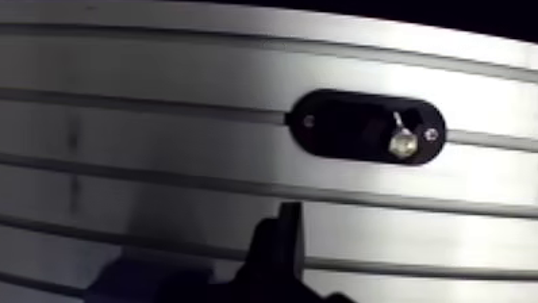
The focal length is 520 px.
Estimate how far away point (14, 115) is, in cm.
33.8
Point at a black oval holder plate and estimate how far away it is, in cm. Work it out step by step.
Position in the image: (341, 121)
Endpoints: (286, 119), (445, 136)
Span in the image = sqrt((445 - 286)^2 + (136 - 119)^2) = 160 px
True span: about 10.7 cm
Depth = focal length * true span / span in the image = 520 * 10.7 / 160 = 34.8 cm
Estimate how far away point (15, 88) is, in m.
0.337
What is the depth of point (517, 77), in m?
0.360
